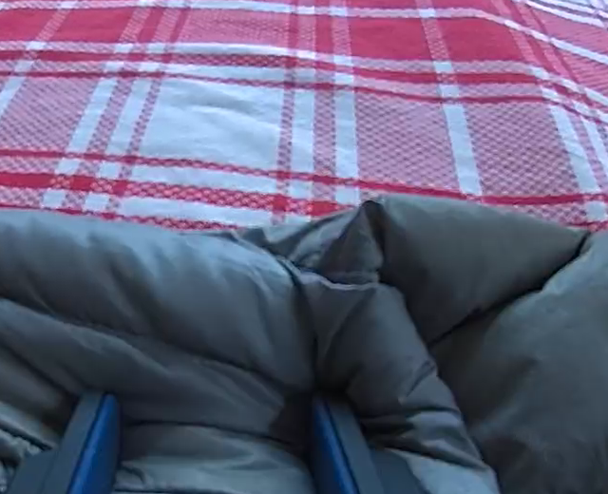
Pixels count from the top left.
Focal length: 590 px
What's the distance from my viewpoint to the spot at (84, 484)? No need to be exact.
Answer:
83 mm.
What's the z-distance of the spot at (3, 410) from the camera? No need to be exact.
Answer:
101 mm.
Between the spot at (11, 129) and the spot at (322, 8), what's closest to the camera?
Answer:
The spot at (11, 129).
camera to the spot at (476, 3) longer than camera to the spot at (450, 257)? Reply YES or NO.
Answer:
YES.
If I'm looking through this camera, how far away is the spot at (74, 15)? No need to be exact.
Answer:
226 mm.
